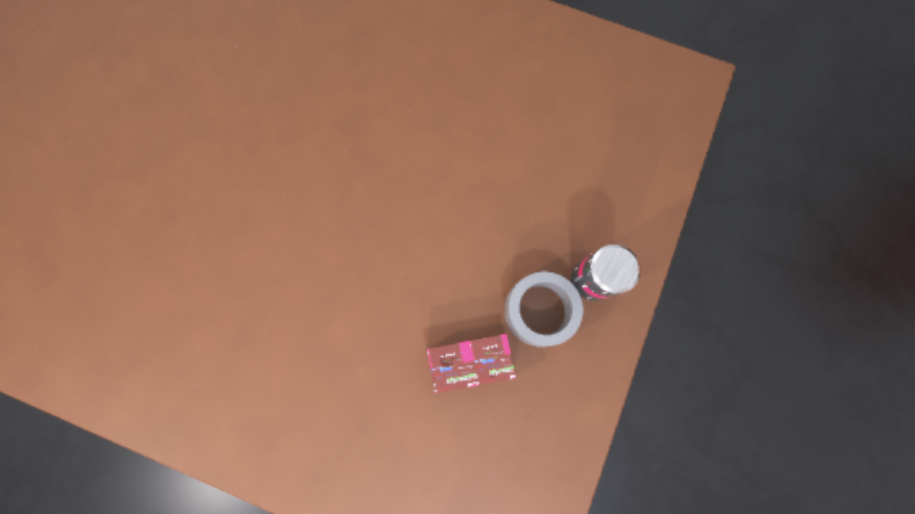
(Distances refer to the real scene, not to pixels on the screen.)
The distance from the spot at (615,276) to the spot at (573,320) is 10 centimeters.
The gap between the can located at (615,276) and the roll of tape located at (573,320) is 1 centimeter.
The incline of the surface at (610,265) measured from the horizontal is 0 degrees.
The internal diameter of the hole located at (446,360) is 2 centimeters.
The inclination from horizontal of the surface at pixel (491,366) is 1 degree.
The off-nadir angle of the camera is 10 degrees.
